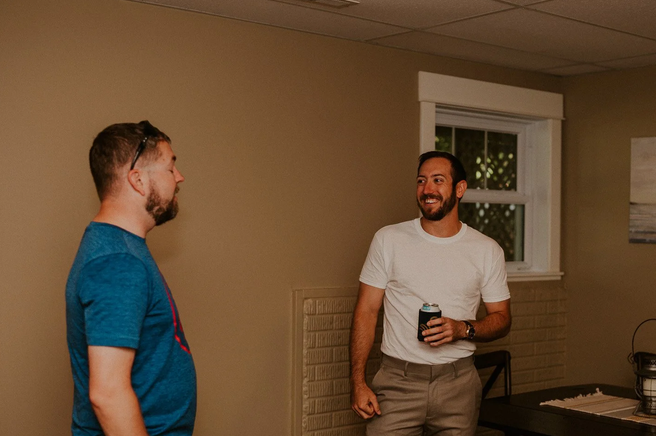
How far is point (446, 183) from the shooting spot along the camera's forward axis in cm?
318

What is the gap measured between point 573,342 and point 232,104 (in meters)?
2.66

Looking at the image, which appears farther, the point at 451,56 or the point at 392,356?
the point at 451,56

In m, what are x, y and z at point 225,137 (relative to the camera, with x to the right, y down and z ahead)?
(-0.47, -0.37, 3.73)

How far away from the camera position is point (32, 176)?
3.25 metres

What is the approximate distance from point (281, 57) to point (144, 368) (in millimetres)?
2343

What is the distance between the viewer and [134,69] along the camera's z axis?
138 inches

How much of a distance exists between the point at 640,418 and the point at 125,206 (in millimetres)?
2313

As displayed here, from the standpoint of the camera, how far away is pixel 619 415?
3235mm

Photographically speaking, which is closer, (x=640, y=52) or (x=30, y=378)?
(x=30, y=378)

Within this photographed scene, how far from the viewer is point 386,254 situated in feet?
10.5

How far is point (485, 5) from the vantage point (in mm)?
3369

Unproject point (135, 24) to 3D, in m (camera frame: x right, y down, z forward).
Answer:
(-0.81, -0.82, 3.50)

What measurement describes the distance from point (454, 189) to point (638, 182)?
1.91 metres

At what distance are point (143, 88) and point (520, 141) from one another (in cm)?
253

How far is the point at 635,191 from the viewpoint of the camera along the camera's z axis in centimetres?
461

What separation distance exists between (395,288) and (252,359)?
0.97 meters

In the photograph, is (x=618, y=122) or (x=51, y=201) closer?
(x=51, y=201)

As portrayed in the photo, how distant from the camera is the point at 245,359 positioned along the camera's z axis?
3.78 meters

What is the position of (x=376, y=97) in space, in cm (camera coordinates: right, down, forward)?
(26, -63, 423)

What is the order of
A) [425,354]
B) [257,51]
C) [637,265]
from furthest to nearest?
[637,265] > [257,51] > [425,354]

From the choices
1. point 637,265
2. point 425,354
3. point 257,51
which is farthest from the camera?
point 637,265

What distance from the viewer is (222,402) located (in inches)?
146
